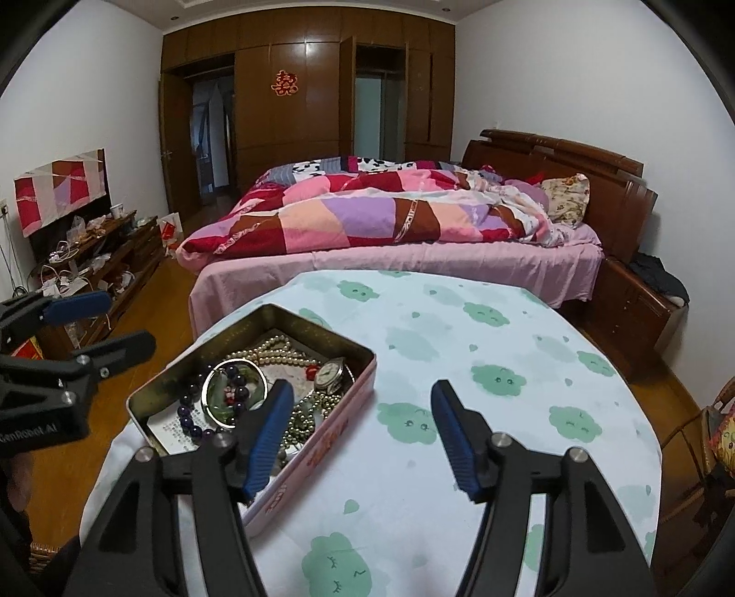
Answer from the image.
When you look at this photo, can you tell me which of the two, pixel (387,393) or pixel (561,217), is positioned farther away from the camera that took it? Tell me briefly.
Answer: Pixel (561,217) is further.
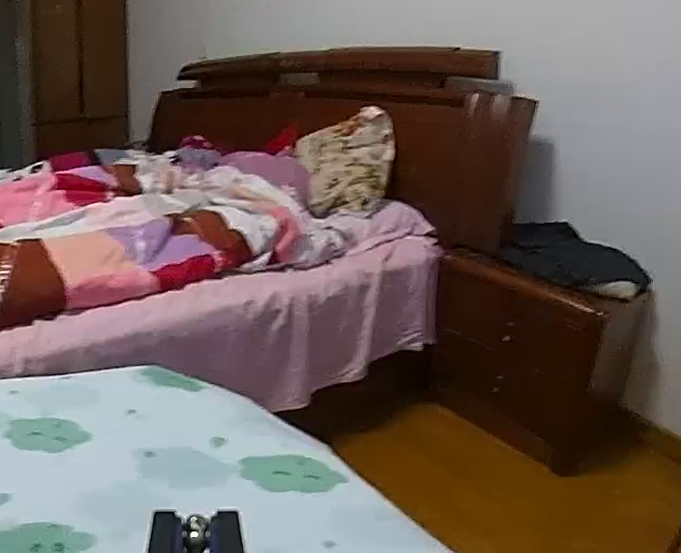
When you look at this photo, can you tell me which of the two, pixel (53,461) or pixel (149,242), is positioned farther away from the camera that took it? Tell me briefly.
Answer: Pixel (149,242) is further.
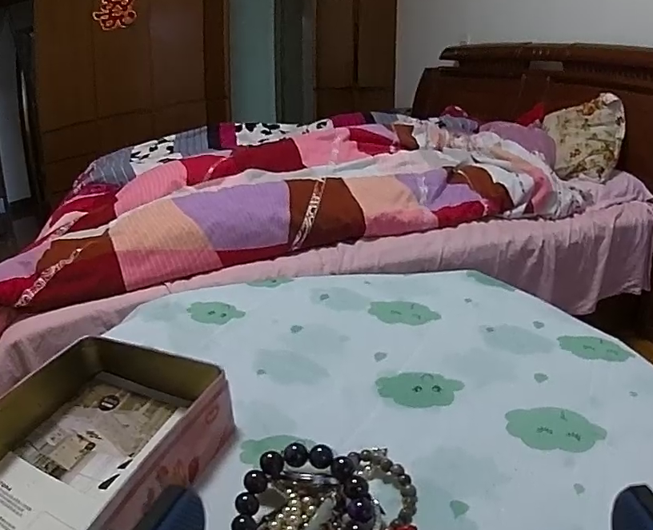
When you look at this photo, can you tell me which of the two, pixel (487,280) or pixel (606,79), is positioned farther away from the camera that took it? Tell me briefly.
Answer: Pixel (606,79) is further.
